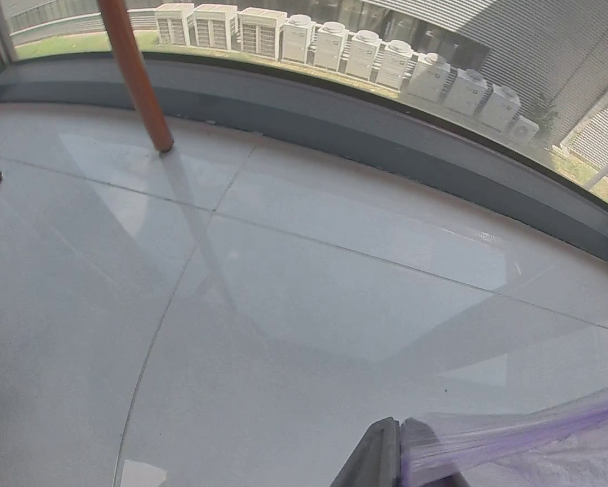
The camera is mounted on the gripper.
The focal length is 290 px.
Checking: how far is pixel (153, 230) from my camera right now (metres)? approx. 0.329 m
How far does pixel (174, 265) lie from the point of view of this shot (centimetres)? approx. 30.9 cm
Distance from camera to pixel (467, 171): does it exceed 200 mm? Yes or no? yes
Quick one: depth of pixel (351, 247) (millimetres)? approx. 321 mm
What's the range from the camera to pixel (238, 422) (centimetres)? approx. 23.2 cm
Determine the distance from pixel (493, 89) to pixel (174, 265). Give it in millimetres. approx. 450 mm
